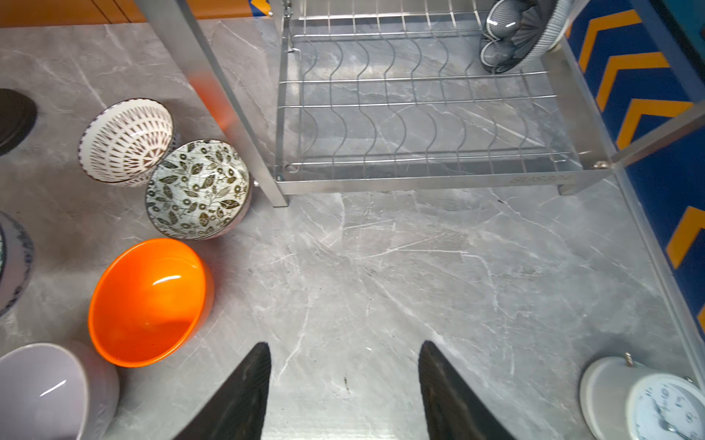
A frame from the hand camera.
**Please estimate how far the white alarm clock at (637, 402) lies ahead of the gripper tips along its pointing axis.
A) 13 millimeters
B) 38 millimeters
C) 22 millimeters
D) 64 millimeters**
D) 64 millimeters

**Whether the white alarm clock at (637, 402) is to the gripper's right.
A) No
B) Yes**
B) Yes

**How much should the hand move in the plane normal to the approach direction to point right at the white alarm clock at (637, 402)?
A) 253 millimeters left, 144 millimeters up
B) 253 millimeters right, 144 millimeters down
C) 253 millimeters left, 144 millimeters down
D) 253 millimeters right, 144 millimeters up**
B) 253 millimeters right, 144 millimeters down

